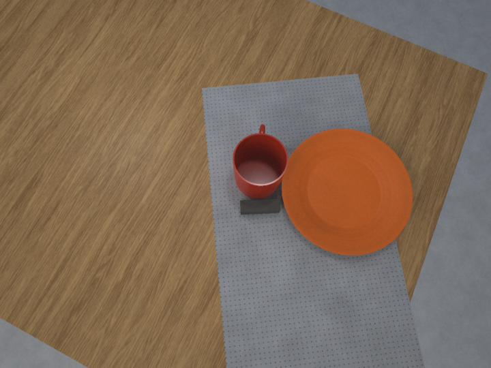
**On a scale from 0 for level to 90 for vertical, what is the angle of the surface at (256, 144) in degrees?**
89 degrees

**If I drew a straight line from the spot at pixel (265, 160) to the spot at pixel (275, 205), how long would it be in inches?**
3.9 inches

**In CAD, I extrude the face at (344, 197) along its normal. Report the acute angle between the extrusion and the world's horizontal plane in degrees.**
90 degrees

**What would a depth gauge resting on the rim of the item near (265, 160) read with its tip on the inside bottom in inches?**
4.0 inches

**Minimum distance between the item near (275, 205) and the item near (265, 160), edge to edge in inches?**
0.2 inches

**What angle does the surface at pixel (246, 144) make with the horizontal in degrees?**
89 degrees

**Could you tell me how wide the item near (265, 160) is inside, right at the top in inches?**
3.5 inches

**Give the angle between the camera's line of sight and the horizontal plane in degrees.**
74 degrees

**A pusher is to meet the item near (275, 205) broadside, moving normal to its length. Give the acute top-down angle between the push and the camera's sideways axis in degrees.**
84 degrees

